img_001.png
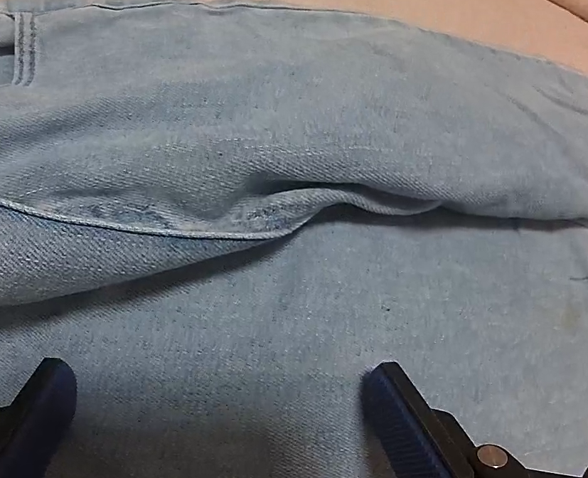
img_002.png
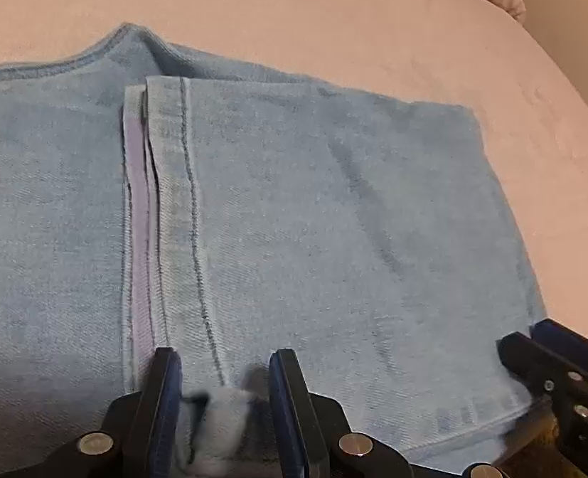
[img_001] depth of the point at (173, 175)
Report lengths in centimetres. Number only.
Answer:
11.9
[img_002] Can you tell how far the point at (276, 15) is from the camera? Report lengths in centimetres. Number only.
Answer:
28.8
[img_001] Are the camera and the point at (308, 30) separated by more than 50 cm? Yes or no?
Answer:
no
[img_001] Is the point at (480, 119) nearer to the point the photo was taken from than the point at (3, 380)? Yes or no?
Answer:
no
